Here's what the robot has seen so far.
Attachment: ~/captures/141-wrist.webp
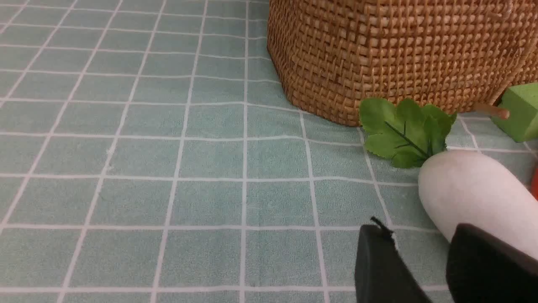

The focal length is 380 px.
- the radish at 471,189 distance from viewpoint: 22.2cm
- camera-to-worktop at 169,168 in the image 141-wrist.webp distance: 27.2cm
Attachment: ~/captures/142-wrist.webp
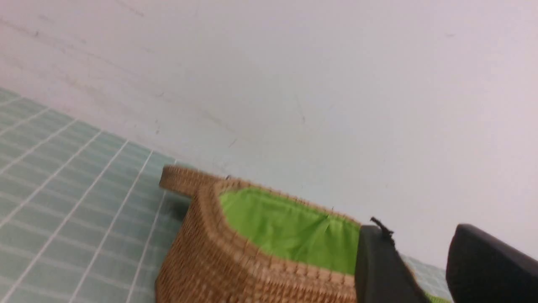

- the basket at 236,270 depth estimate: 31.0cm
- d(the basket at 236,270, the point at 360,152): 49.2cm
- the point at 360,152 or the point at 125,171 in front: The point at 125,171
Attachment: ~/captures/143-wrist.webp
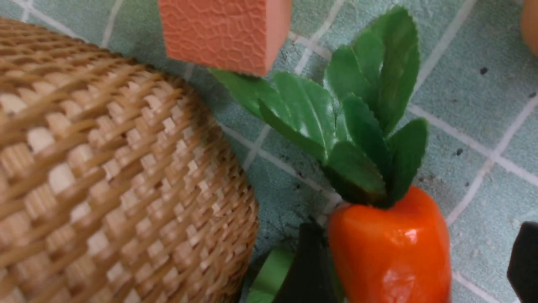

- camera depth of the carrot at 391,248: 11.4cm
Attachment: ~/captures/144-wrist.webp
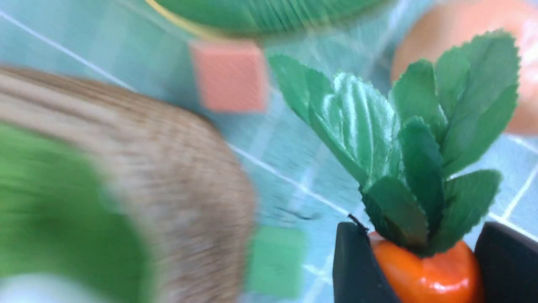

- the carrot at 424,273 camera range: 9.0cm
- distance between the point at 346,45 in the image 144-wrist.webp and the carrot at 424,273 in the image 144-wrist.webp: 17.4cm
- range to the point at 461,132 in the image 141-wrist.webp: 33.0cm
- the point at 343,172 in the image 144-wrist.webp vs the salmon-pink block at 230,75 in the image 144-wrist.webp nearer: The salmon-pink block at 230,75 in the image 144-wrist.webp
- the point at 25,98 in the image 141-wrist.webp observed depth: 30.8cm
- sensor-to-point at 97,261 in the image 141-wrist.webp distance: 21.8cm
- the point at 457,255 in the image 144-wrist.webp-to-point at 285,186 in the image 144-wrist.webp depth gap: 16.0cm
